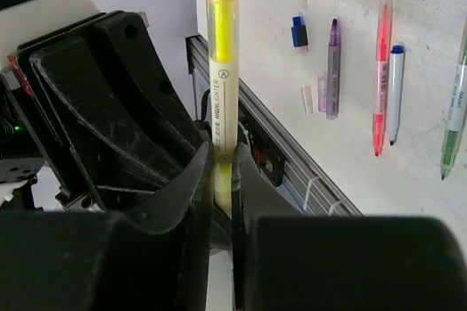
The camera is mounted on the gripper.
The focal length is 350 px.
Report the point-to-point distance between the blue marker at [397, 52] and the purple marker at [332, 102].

10 cm

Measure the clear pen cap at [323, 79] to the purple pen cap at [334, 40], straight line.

5 cm

